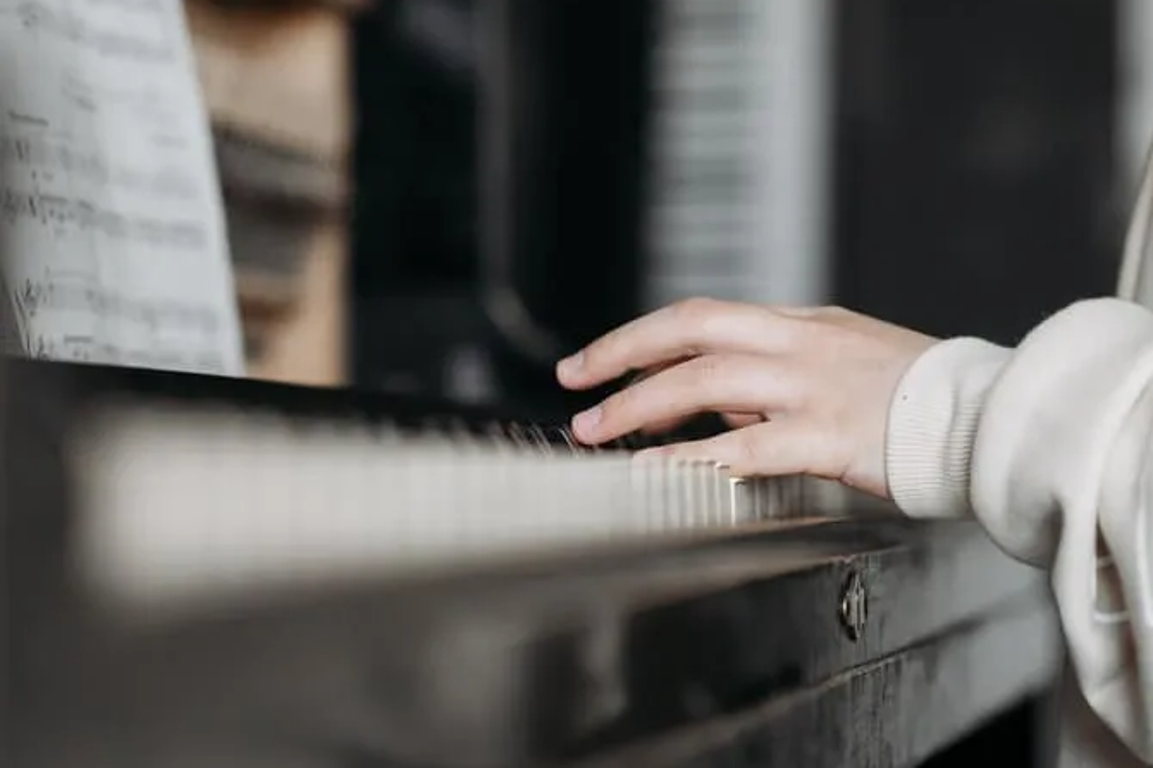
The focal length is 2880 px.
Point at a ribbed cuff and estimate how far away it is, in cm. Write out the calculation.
Location: (938, 426)
Edge pixels: (914, 515), (964, 338)
Apparent size = √((964 - 914)² + (515 - 338)²) = 184 px
True size ≈ 8.5 cm
Distance = focal length · true size / apparent size = 2880 · 8.5 / 184 = 133.0 cm
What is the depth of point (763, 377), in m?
1.33
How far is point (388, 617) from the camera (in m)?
0.84
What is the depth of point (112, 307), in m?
1.47
